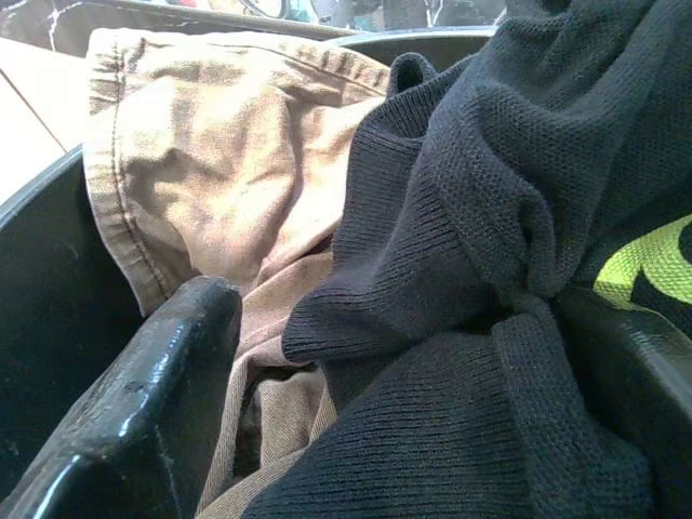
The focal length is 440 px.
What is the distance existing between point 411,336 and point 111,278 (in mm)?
154

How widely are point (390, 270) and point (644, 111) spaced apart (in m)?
0.05

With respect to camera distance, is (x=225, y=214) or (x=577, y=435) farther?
(x=225, y=214)

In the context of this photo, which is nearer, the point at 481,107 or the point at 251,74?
the point at 481,107

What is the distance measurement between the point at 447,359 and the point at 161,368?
0.168 feet

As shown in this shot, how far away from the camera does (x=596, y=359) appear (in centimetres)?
8.1

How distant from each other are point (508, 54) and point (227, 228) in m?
0.13

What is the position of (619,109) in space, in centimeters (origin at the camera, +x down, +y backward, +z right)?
(-2.4, -7.0, 4.4)

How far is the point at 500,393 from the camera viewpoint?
0.240ft

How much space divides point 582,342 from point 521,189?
0.04 m

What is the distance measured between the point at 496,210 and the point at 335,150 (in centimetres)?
11.7

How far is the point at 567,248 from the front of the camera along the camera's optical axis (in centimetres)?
8.0

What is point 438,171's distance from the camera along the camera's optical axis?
0.08m

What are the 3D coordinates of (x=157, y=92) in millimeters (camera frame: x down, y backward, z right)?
(-65, -173, -76)

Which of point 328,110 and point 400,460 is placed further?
point 328,110

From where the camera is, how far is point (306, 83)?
18.5 centimetres

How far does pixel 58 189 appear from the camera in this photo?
17.2 centimetres

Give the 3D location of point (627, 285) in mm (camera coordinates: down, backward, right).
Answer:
(6, -83, 53)

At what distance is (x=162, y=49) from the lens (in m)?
0.18

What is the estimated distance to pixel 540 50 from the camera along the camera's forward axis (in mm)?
83

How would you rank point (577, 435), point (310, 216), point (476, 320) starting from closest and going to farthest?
point (577, 435)
point (476, 320)
point (310, 216)

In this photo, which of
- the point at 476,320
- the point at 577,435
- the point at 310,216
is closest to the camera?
the point at 577,435

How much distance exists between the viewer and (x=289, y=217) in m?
0.18
